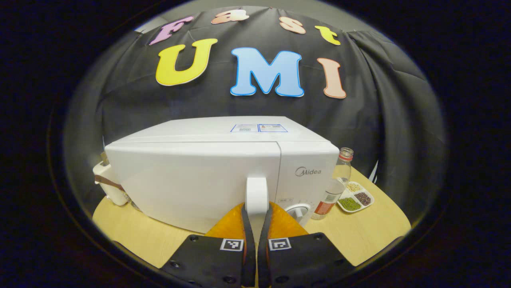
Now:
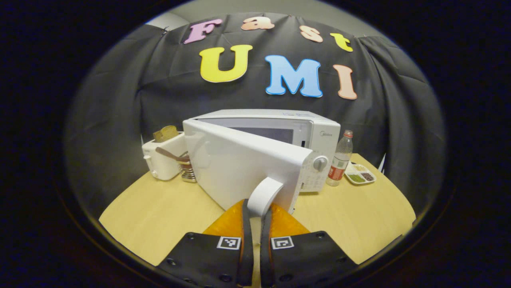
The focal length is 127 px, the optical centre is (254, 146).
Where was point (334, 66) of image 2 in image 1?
[319, 60]
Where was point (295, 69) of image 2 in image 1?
[269, 62]
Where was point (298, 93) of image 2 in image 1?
[272, 92]
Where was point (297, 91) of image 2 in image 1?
[271, 89]
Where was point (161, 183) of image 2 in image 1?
[116, 207]
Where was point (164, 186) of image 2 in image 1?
[120, 211]
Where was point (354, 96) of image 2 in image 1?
[343, 94]
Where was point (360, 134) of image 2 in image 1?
[351, 139]
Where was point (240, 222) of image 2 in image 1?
on the gripper
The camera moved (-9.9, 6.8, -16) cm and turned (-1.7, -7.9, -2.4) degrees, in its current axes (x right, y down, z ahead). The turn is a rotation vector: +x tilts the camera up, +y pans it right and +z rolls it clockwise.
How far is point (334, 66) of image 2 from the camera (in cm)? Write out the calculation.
Match in image 1: (319, 60)
Lens distortion: too large to triangulate
Estimated depth ≈ 60.2 cm
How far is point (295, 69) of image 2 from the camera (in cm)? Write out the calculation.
Match in image 1: (269, 62)
Lens distortion: too large to triangulate
Estimated depth ≈ 64.4 cm
